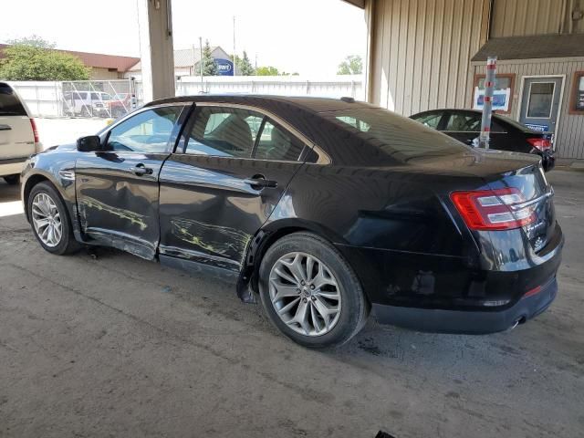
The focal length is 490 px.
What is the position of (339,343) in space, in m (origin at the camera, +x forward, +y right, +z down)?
(2.96, 0.29, 0.75)

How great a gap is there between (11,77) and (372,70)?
36196 mm

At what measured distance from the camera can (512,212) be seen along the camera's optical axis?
2547 mm

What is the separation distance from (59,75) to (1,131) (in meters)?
38.9

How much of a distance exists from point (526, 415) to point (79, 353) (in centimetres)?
257

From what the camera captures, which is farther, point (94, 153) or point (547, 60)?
point (547, 60)

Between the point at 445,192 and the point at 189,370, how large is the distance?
176cm

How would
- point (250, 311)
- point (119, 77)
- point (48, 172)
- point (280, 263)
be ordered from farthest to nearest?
point (119, 77)
point (48, 172)
point (250, 311)
point (280, 263)

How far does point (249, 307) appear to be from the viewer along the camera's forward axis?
3756 millimetres

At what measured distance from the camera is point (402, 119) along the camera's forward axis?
147 inches

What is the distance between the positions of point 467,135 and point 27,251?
27.0 ft

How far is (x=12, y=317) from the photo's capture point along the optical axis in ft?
11.6

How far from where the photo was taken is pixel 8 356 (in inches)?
118

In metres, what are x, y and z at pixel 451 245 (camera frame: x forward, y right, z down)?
(2.51, 0.82, 0.13)

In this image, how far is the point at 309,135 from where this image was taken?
3.07 meters

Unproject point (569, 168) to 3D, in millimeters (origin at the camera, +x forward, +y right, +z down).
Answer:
(11875, 6751, -1231)

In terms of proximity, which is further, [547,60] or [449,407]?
[547,60]

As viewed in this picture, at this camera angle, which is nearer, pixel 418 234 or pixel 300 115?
pixel 418 234

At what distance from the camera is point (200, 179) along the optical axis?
11.3 feet

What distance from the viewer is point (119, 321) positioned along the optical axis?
11.4ft

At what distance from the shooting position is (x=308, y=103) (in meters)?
3.39

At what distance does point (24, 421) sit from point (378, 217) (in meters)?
2.08

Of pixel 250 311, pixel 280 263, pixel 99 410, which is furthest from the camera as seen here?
pixel 250 311
